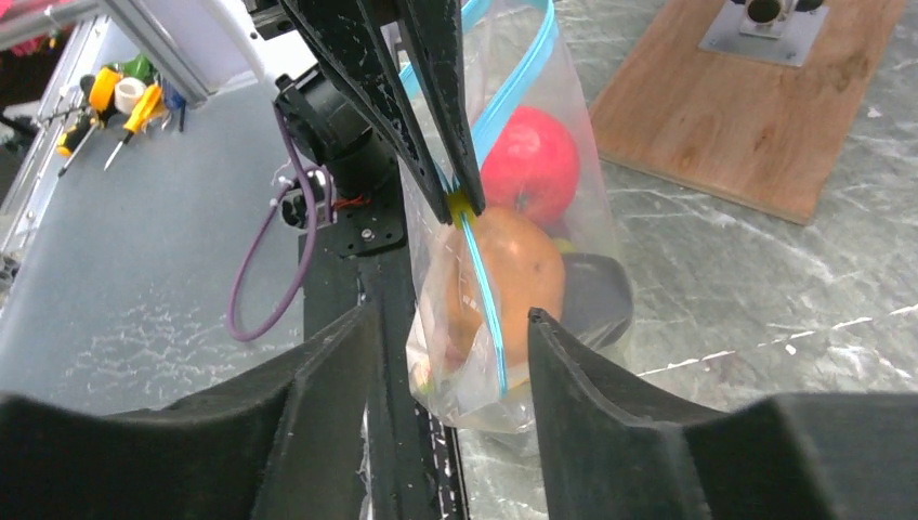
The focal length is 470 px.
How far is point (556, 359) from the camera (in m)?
0.098
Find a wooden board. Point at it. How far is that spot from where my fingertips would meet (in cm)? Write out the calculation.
Where the fingertips would meet: at (449, 317), depth ≈ 14.9 cm
Wooden board: at (728, 124), depth ≈ 44.0 cm
Forward = object depth - fingertip depth = 44.0 - 14.9 = 29.1 cm
Right of the fingertips ≈ 25.2 cm
Down from the fingertips ≈ -14.5 cm
Distance = √(forward² + right² + down²) = √(29.1² + 25.2² + (-14.5)²) = 41.1 cm
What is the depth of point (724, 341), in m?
0.351
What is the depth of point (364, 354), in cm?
13.1
